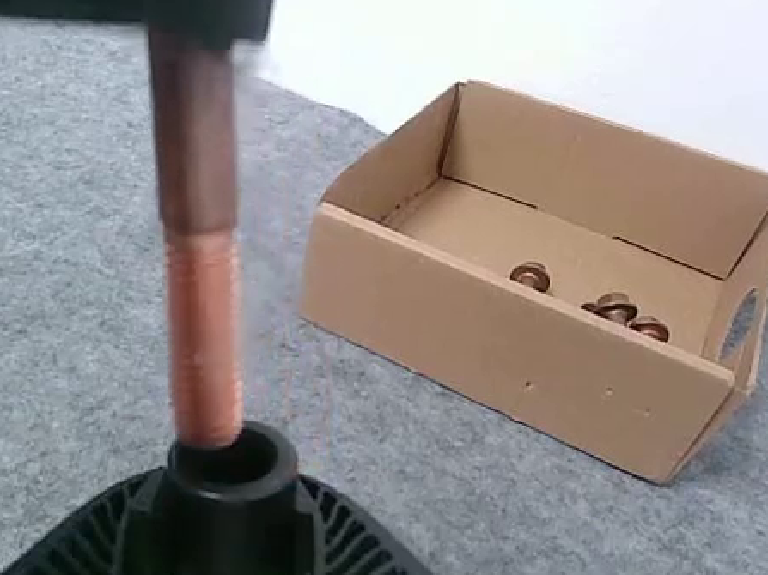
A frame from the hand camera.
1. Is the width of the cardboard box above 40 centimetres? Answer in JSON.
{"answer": false}
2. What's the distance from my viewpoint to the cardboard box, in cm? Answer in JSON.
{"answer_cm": 49.2}
